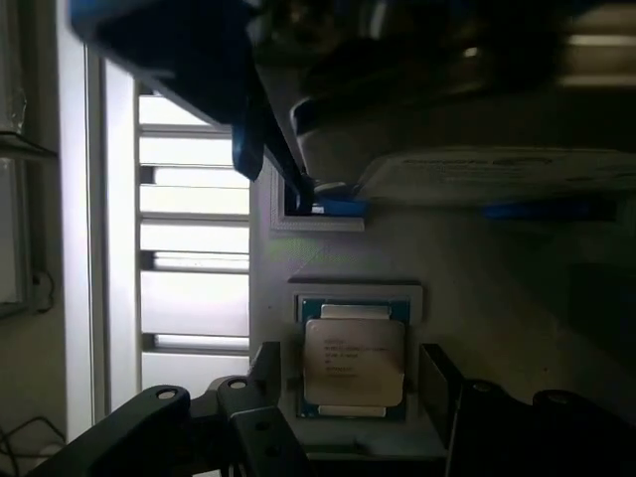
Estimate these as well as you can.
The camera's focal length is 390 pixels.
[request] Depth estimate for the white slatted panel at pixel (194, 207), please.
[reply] Looks like 7.2 inches.
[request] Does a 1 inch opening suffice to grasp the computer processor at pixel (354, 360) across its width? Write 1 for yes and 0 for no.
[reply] 0
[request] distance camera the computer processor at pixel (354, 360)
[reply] 6.5 inches.
